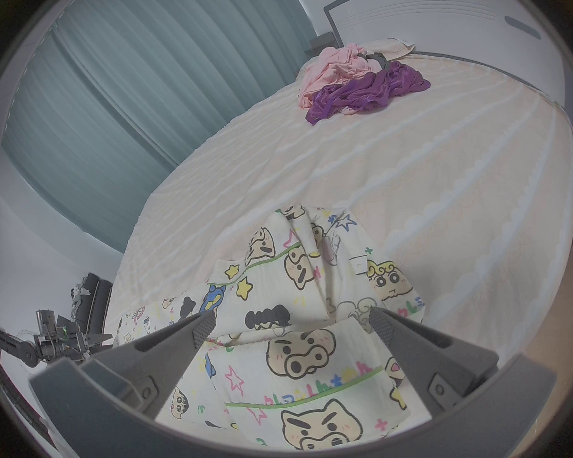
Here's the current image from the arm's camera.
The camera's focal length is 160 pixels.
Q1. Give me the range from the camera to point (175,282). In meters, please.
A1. ~0.283 m

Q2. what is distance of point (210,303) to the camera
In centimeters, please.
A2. ~18.4 cm

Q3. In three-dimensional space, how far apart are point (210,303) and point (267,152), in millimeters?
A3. ~342 mm

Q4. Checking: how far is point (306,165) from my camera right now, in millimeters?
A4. ~275 mm

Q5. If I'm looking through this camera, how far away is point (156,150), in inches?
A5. ~45.6 in

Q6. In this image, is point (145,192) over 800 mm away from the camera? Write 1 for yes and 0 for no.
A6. 1

